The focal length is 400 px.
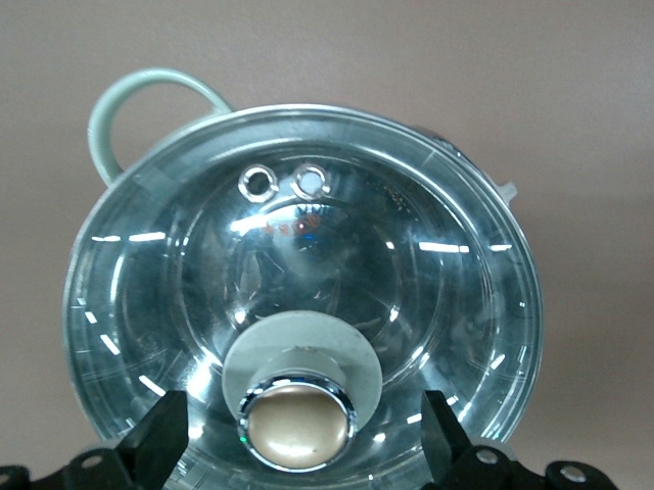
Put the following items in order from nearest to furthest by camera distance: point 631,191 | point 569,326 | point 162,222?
1. point 162,222
2. point 631,191
3. point 569,326

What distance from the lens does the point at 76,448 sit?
0.363 m

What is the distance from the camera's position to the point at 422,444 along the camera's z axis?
0.484ft

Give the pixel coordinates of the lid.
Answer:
(307, 265)

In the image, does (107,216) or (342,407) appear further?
(107,216)

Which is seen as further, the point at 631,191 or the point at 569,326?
the point at 569,326

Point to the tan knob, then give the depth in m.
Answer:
(296,426), 0.144 m

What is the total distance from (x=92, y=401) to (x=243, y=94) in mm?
220

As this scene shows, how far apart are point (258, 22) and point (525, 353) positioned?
27.1cm

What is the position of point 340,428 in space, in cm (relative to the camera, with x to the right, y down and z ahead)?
(0.4, 6.6, 14.5)

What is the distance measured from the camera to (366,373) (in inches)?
6.68

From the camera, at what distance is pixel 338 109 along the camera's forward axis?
6.70 inches

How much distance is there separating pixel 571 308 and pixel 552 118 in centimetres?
16.2

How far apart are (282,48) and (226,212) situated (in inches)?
5.55

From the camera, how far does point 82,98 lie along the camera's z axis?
0.288 metres

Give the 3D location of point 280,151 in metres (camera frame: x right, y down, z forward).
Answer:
(-0.024, -0.046, 0.188)

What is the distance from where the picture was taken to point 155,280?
218 millimetres

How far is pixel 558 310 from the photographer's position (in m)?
0.341

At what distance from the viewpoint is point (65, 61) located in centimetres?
28.1
